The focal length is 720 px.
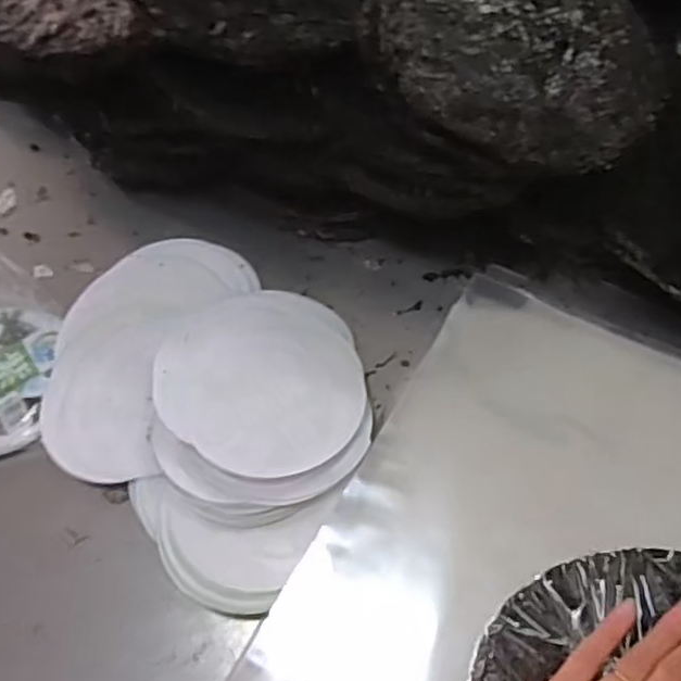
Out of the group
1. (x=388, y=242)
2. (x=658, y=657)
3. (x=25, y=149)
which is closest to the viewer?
(x=658, y=657)

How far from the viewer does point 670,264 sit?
48.3 centimetres

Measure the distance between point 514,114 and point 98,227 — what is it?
0.354 metres

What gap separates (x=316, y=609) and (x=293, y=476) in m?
0.084

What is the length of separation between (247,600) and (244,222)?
313mm

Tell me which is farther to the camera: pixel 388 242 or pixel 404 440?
pixel 388 242

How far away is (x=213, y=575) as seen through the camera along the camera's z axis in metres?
0.452

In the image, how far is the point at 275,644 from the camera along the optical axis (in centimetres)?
42.8

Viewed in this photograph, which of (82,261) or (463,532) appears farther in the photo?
(82,261)

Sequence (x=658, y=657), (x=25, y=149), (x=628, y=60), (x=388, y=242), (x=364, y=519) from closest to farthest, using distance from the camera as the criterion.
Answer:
(x=658, y=657)
(x=364, y=519)
(x=628, y=60)
(x=388, y=242)
(x=25, y=149)

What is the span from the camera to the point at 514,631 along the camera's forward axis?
394mm

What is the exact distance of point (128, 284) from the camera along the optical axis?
57.0 centimetres

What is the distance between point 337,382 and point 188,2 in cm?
26.7

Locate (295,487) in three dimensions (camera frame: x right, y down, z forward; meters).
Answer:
(-0.028, 0.094, 0.462)

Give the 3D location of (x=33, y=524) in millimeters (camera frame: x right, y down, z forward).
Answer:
(-206, 125, 503)

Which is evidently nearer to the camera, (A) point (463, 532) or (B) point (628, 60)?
(A) point (463, 532)

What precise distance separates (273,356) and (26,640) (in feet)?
0.787

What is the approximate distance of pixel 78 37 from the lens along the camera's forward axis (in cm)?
55.2

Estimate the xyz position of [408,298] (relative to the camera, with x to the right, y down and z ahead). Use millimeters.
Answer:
(54, -32, 555)

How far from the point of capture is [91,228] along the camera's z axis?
24.73 inches

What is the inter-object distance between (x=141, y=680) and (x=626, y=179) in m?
0.466

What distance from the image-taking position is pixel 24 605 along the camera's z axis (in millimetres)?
479

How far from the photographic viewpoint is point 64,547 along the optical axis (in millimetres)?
492
